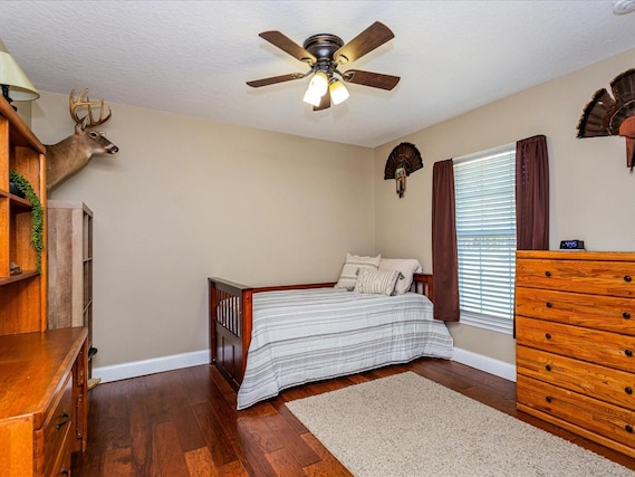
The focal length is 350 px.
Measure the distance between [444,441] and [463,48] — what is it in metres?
2.49

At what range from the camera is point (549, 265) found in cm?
235

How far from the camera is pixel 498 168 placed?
3.19 meters

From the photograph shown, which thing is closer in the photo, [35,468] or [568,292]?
[35,468]

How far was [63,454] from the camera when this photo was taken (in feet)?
4.49

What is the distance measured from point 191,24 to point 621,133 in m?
2.85

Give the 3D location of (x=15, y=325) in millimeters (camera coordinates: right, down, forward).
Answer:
(-1583, 456, 1846)

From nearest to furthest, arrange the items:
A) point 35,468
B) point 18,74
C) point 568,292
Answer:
point 35,468 → point 18,74 → point 568,292

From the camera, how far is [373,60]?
246 centimetres

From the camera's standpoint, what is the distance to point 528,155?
9.39 ft

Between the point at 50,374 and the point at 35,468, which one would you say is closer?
the point at 35,468

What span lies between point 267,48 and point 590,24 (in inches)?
76.5

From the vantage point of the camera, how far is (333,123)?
3.76 meters

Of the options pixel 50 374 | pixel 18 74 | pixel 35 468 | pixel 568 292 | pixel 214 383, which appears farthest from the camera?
pixel 214 383

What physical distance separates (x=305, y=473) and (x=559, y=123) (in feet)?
9.87

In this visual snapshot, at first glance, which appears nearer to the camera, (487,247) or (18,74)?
(18,74)

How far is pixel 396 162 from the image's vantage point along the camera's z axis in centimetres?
428

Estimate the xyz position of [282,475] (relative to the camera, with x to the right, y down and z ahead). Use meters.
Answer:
(-0.18, 1.24, 1.84)

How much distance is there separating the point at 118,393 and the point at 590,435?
3359mm

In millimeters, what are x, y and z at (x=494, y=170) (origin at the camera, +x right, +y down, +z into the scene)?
(1637, -627, 3215)

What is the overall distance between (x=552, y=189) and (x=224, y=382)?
3.16 metres

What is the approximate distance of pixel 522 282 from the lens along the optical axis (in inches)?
98.1

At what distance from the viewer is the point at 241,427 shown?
233 cm
